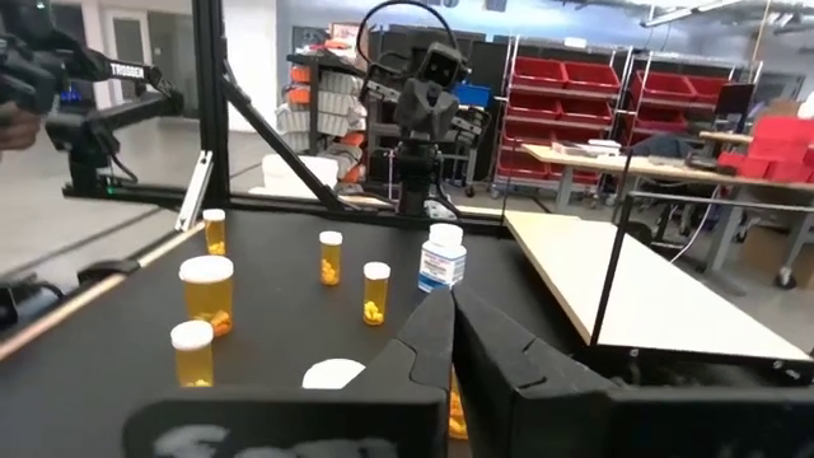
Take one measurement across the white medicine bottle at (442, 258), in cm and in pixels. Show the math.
Real span ≈ 5.4 cm
Endpoints: (421, 256), (465, 261)
Span in the image = sqrt((465 - 421)^2 + (261 - 256)^2) = 44 px
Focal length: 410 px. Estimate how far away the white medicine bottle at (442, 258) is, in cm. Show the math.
Distance = focal length * real span / span in the image = 410 * 5.4 / 44 = 50.3 cm
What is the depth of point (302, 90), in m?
2.583
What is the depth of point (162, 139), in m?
3.837
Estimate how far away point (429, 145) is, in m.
0.719
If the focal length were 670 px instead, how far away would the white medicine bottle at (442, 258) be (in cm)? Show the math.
Distance = focal length * real span / span in the image = 670 * 5.4 / 44 = 82.2 cm
